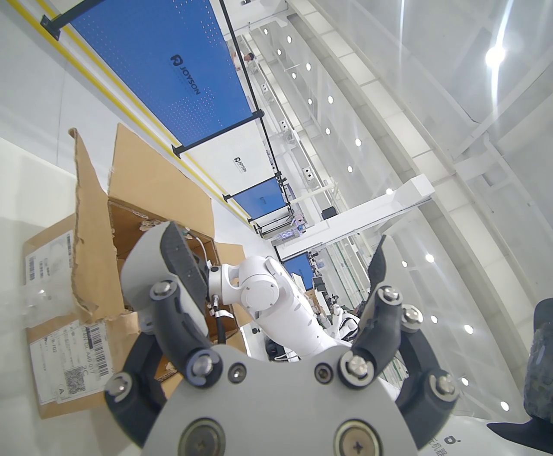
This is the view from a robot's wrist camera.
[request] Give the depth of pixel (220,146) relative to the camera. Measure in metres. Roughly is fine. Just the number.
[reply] 2.66
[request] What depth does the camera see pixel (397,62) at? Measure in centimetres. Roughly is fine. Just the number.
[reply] 536
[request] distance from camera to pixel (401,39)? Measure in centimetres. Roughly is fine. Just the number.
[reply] 498
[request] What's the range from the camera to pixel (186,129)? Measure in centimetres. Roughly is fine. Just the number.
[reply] 228
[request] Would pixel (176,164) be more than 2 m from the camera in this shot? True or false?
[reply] True.
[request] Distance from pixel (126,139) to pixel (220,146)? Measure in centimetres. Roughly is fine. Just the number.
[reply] 259
